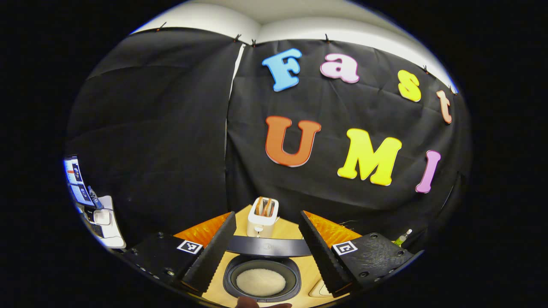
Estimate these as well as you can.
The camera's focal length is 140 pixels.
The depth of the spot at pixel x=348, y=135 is 613 mm.
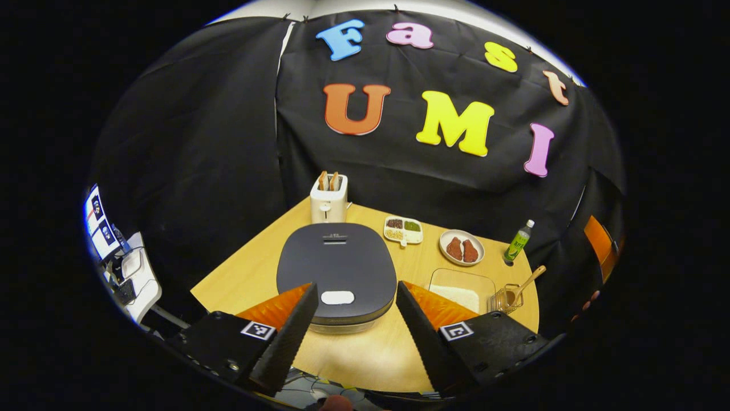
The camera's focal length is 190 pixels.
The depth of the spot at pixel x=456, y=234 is 636 mm.
